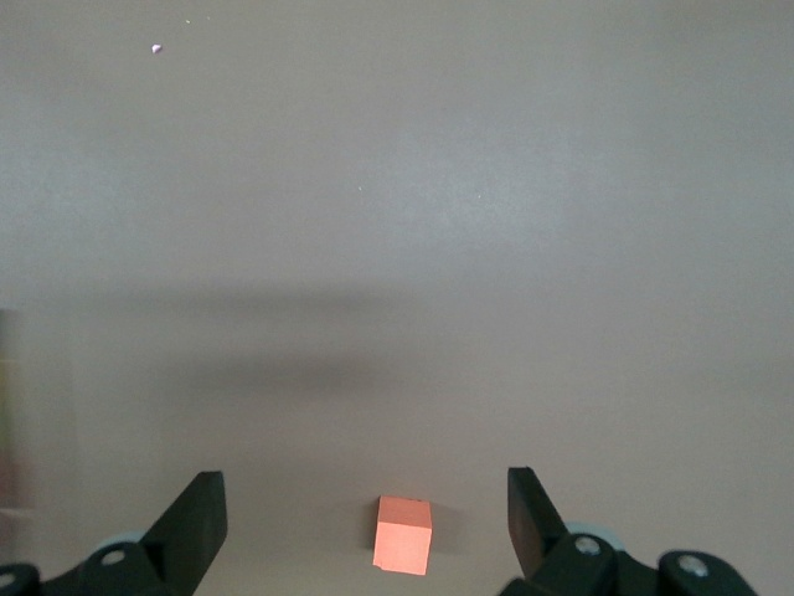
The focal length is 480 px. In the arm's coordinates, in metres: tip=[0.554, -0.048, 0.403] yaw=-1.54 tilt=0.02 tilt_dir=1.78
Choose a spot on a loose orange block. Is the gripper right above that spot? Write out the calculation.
Loose orange block: at (403, 535)
Going straight down, the gripper lands at: (392, 310)
Offset right in the image ~ 0.011 m
Offset up in the image ~ -0.253 m
Image right, in the arm's axes = (cos(yaw), sin(yaw)) = (cos(-1.54), sin(-1.54)) = (0.031, -1.000)
Image up, in the arm's axes = (-sin(yaw), cos(yaw)) = (1.000, 0.031)
Move = offset right * image right + offset up * image up = 0.011 * (0.031, -1.000) + (-0.253) * (1.000, 0.031) = (-0.253, -0.019) m
Goal = tip + move = (0.554, -0.048) + (-0.253, -0.019) = (0.301, -0.067) m
Length of the move = sqrt((-0.253)**2 + (-0.019)**2) = 0.254 m
Lined up (within 0.02 m)? 0.254 >= 0.02, so no
